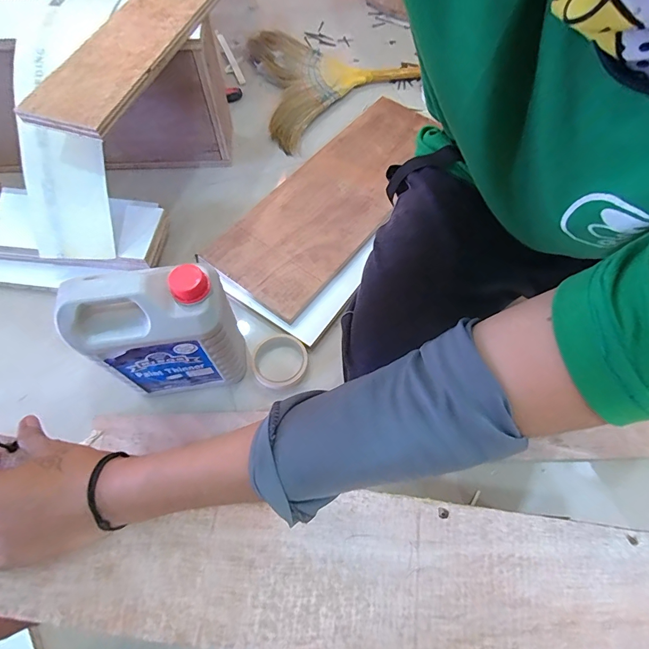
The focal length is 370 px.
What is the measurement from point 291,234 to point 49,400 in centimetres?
49.3

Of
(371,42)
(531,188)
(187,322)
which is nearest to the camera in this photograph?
(531,188)

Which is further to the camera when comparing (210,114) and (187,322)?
(210,114)

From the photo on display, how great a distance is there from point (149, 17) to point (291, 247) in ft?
1.374

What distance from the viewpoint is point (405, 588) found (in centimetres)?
28.1

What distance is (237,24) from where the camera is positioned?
1.123 metres

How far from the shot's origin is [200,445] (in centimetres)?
25.9

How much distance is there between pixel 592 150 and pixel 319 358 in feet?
1.620

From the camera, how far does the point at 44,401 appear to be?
2.003 feet

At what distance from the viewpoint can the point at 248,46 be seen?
3.322 feet

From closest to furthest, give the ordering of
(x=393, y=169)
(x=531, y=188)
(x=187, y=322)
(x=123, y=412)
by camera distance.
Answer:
(x=531, y=188), (x=187, y=322), (x=393, y=169), (x=123, y=412)

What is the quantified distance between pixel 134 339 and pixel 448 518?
382 mm

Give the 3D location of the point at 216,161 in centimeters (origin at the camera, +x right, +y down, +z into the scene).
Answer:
(-23.9, -36.3, 83.7)

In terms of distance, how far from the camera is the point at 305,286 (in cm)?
66.3

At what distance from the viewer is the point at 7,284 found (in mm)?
685

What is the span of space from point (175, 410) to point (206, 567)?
337mm

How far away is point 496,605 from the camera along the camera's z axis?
27.7cm

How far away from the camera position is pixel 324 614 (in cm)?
27.3

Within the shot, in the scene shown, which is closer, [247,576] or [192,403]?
[247,576]

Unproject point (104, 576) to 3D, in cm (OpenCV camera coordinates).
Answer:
(-16.5, 18.9, 28.5)

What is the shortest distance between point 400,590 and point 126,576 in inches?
8.12

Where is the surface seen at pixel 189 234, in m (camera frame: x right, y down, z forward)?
(-0.278, -0.186, 0.782)

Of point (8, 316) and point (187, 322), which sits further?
point (8, 316)
